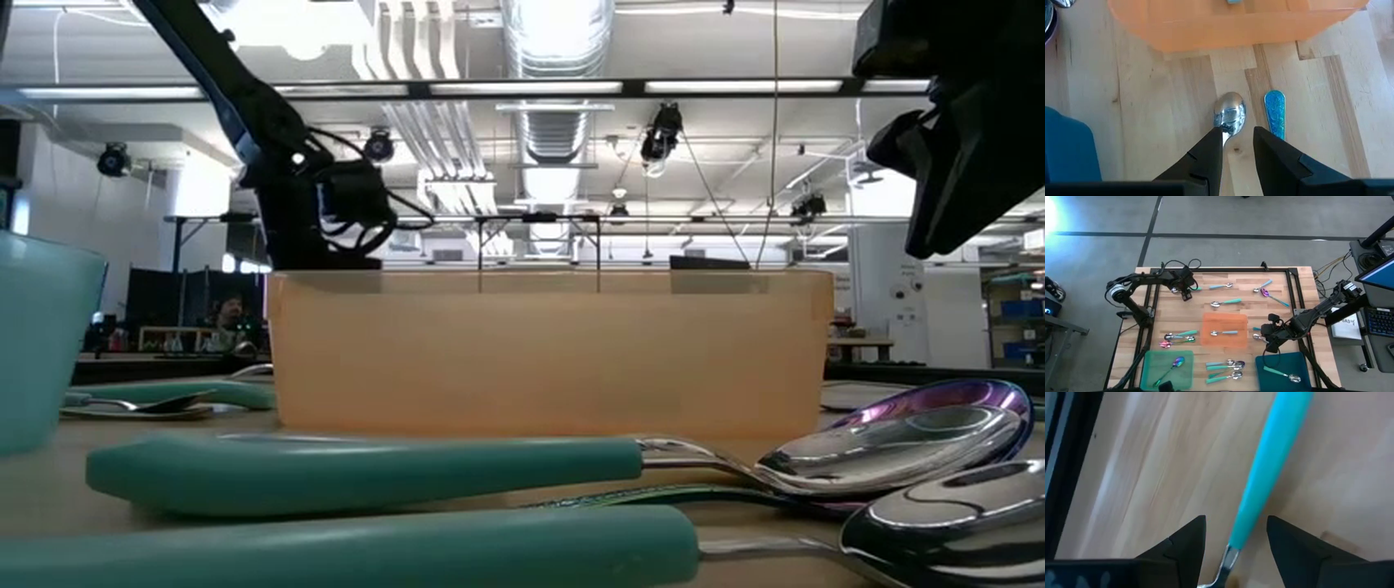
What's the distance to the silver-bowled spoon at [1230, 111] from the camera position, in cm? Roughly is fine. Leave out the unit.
19
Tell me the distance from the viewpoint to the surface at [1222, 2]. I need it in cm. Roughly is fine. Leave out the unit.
22
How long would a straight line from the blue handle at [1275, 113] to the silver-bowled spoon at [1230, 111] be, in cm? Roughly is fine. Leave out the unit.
4
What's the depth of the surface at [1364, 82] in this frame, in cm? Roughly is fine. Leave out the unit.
21
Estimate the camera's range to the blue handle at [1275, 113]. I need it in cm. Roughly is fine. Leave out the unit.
20
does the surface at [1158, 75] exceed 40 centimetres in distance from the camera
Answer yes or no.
no
